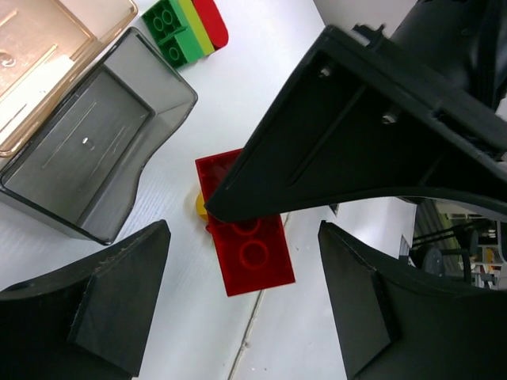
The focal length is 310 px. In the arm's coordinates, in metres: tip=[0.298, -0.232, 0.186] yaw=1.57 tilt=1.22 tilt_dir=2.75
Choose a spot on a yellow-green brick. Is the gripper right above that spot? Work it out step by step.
Yellow-green brick: at (191, 13)
Spot straight below the gripper: (242, 228)
Error right in the picture ≈ 0.064 m (measured parallel to the ground, though from here the point appears left of the landing spot)
Error up in the picture ≈ 0.244 m
Picture right, in the arm's axes = (cos(yaw), sin(yaw)) = (cos(1.57), sin(1.57)) = (0.001, 1.000)
Picture up, in the arm's axes = (-sin(yaw), cos(yaw)) = (-1.000, 0.001)
Move = error right × picture right + error up × picture up = 0.064 × (0.001, 1.000) + 0.244 × (-1.000, 0.001) = (-0.244, 0.064) m
Goal = tip + move = (0.298, -0.232) + (-0.244, 0.064) = (0.054, -0.168) m
Distance to move = √((-0.244)² + 0.064²) = 0.252 m
Lined up (within 0.02 m)? 0.252 ≥ 0.02, so no
